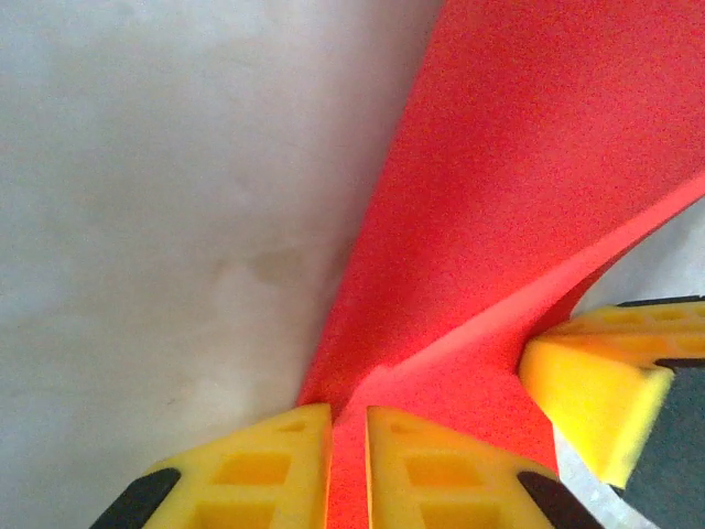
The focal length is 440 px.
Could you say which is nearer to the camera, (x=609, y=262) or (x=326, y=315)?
(x=326, y=315)

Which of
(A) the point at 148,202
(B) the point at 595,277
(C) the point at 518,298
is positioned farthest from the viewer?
(B) the point at 595,277

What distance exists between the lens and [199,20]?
0.195 ft

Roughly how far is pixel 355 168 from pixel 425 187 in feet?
0.06

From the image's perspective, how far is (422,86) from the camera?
81mm

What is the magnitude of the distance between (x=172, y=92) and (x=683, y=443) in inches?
4.87

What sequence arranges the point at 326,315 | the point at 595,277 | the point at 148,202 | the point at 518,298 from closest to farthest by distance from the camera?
the point at 148,202, the point at 326,315, the point at 518,298, the point at 595,277

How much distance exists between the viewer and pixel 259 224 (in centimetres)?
7.3

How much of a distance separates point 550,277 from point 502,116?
0.05 m

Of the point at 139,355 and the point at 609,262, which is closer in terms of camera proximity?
the point at 139,355

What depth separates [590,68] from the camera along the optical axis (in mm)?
104

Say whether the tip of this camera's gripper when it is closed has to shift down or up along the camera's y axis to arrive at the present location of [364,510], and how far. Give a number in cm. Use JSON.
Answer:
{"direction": "down", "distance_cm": 2.6}

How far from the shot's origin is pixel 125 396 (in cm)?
7.0

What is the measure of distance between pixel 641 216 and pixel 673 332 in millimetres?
45

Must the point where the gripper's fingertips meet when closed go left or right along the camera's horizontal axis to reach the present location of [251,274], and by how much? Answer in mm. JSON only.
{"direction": "left", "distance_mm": 17}

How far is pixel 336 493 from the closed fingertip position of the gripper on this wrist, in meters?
0.02

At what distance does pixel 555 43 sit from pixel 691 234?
0.13 metres

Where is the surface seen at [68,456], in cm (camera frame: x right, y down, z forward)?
(-4.4, 3.0, 6.8)

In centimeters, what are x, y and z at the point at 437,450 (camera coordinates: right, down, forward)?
(1.5, 3.0, 7.0)

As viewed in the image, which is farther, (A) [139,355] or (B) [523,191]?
(B) [523,191]

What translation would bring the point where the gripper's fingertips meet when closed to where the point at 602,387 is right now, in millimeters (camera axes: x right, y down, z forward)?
(62, -5, 11)

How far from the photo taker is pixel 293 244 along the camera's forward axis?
78mm

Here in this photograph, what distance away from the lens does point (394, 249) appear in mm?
90

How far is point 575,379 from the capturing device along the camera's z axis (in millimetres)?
112

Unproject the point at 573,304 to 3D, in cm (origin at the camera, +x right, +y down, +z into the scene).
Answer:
(7.3, 1.2, 13.7)

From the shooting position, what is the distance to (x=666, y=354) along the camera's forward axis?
0.339 feet
